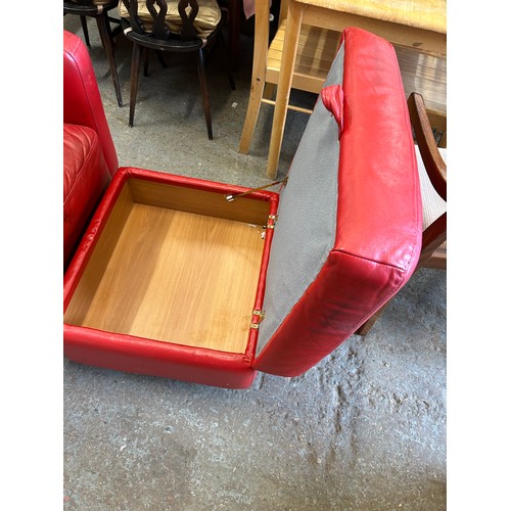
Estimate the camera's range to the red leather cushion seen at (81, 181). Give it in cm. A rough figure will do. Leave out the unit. 145
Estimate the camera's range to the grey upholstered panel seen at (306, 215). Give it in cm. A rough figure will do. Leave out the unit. 113
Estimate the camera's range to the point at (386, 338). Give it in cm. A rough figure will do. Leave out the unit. 172
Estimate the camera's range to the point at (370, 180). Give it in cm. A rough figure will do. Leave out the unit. 96
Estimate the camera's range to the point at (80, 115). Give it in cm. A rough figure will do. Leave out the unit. 152
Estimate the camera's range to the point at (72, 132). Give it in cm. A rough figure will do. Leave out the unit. 150
